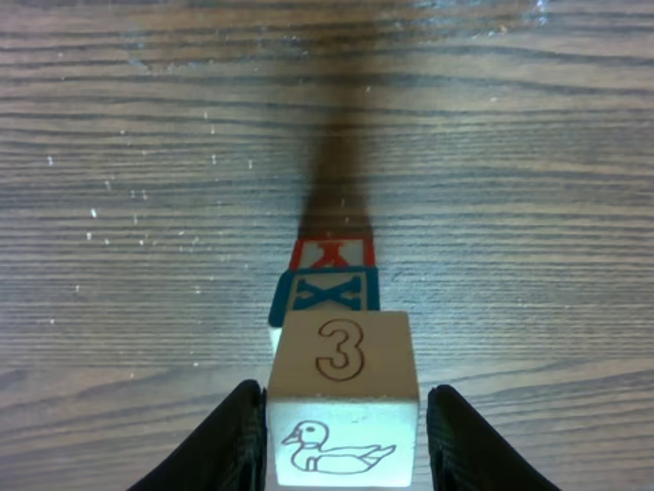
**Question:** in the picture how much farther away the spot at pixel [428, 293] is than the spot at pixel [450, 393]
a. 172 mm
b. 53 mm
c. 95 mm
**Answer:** c.

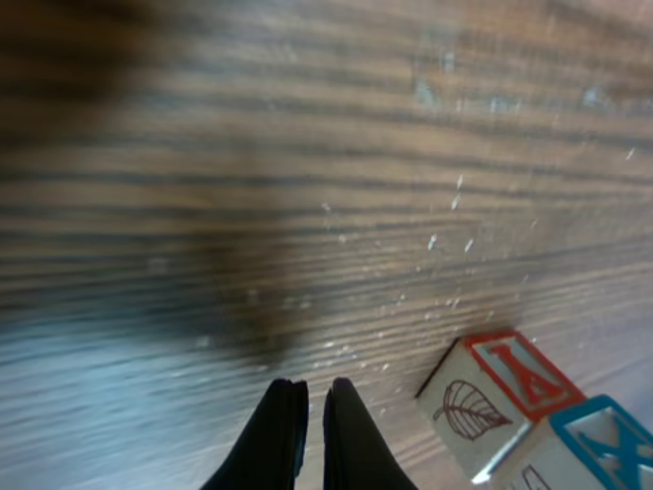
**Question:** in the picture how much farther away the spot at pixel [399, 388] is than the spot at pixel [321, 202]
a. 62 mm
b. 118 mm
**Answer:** a.

